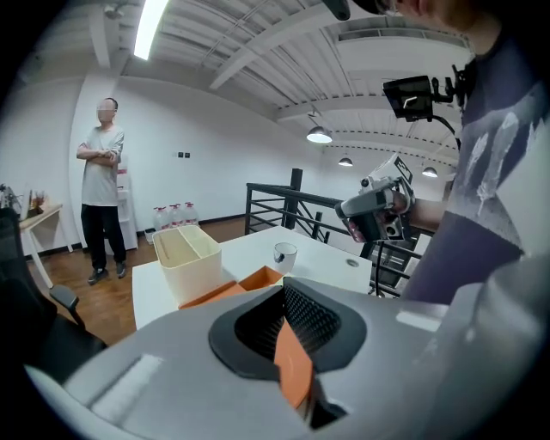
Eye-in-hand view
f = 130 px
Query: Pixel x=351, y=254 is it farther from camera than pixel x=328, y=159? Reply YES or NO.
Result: NO
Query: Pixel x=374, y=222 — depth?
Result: approx. 0.21 meters
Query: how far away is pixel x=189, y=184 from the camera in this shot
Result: approx. 1.94 meters
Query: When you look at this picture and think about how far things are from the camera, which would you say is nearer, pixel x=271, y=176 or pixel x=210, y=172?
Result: pixel x=210, y=172
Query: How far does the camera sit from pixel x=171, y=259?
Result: approx. 0.29 meters
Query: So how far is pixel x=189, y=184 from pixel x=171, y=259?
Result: approx. 2.15 meters
